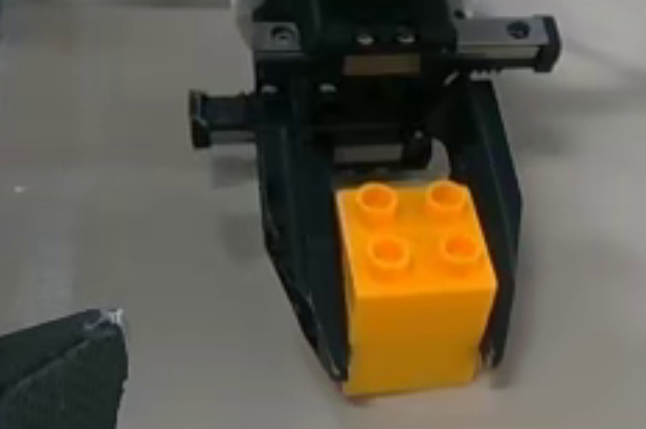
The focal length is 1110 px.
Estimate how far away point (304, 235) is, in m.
0.253
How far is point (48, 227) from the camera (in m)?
0.287
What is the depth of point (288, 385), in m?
0.254
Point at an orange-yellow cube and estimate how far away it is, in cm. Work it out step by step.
Position in the image: (421, 285)
Edge pixels: (415, 188), (422, 389)
Size in the image = √((422 − 415)² + (389 − 188)²) = 201 px
True size ≈ 4.6 cm
Distance = focal length × true size ÷ size in the image = 1110 × 4.6 ÷ 201 = 25.4 cm
